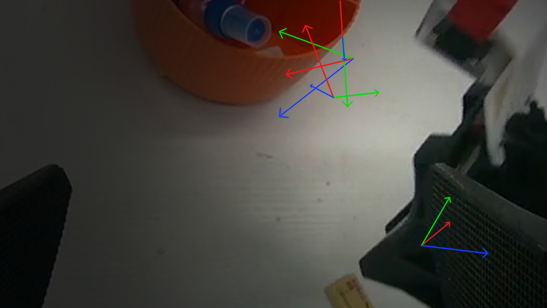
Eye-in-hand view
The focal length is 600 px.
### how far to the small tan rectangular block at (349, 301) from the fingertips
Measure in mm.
approx. 281 mm

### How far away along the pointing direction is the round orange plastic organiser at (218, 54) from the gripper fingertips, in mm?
approx. 182 mm

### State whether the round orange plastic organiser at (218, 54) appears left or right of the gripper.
left

